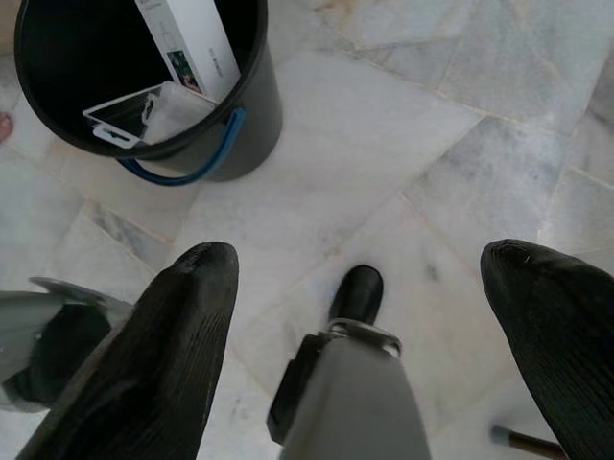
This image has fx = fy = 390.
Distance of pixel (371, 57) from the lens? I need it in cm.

Its depth is about 66.3 centimeters.

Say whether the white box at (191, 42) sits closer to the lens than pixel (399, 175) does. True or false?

True.

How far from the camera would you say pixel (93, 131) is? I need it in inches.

Depth: 17.9 inches.

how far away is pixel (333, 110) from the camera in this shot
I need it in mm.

It's roughly 663 millimeters from the lens.

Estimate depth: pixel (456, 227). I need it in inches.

Somewhere near 24.6 inches.

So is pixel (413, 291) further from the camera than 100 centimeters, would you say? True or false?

False.

